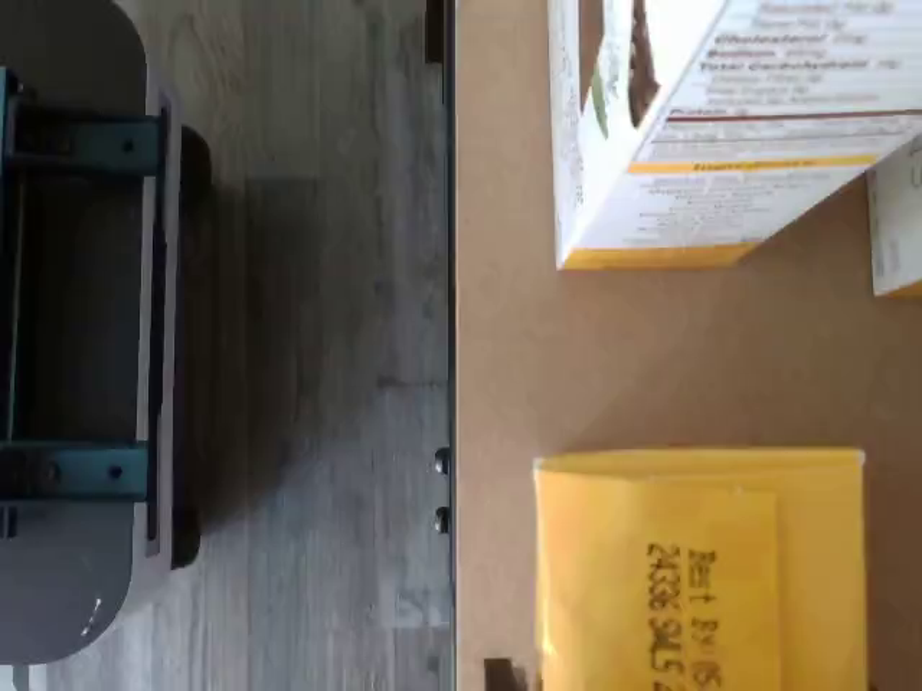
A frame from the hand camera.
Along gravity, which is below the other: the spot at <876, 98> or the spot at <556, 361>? The spot at <556, 361>
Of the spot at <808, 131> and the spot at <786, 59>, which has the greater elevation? The spot at <786, 59>
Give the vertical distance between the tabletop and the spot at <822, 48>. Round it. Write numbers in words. Fourteen centimetres
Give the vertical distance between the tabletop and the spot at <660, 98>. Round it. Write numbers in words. Thirteen centimetres
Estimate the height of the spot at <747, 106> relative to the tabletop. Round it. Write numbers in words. Twelve centimetres
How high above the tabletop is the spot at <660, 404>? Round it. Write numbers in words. Zero centimetres
